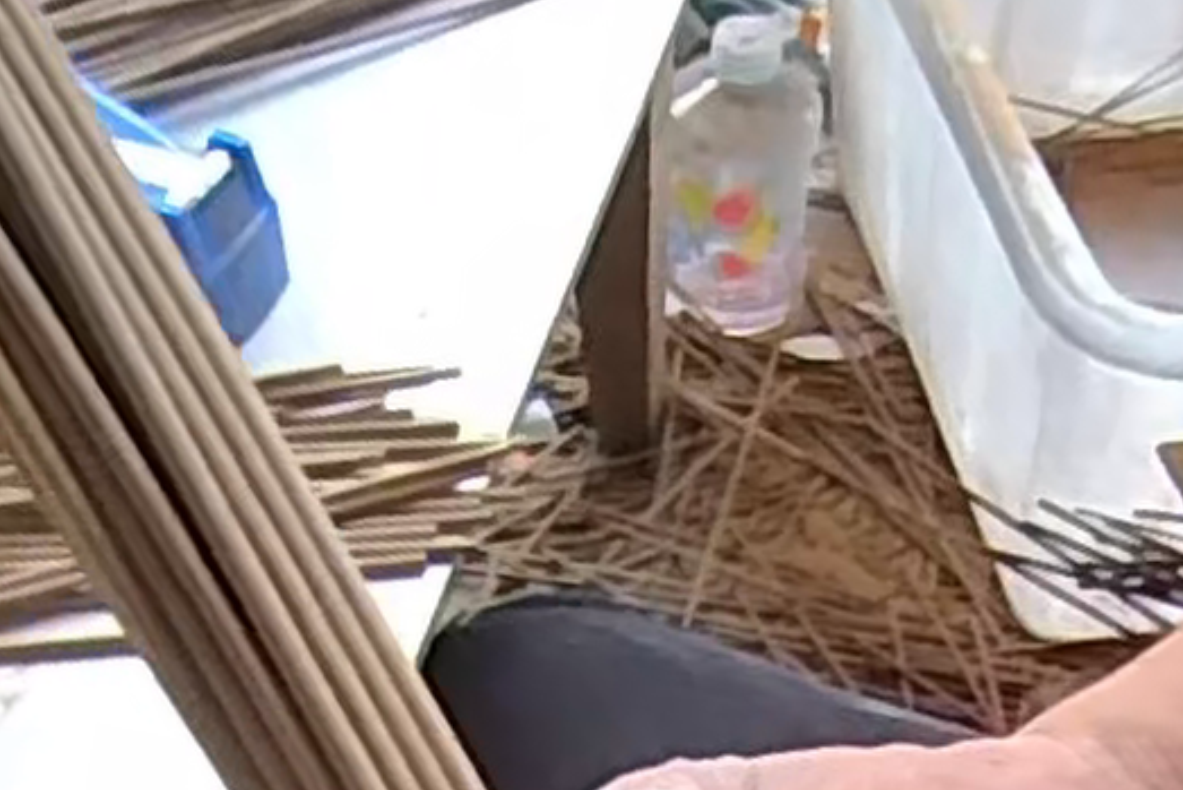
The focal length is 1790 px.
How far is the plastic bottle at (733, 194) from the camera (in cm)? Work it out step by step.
Endpoints: (745, 14), (739, 337)
Physical size ≈ 20.0 cm
Apparent size = sqrt((745 - 739)^2 + (337 - 14)^2) = 323 px
Distance = focal length * physical size / apparent size = 1790 * 20.0 / 323 = 110.8 cm
